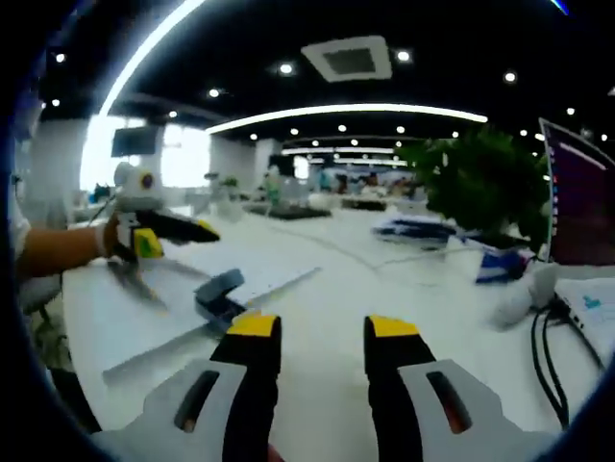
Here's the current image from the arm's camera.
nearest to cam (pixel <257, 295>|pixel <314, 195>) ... Pixel <257, 295>
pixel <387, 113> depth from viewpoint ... 425.3 centimeters
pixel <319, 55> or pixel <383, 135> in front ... Pixel <319, 55>
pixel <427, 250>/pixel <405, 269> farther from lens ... Pixel <427, 250>
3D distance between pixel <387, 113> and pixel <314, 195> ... 461.6 centimeters
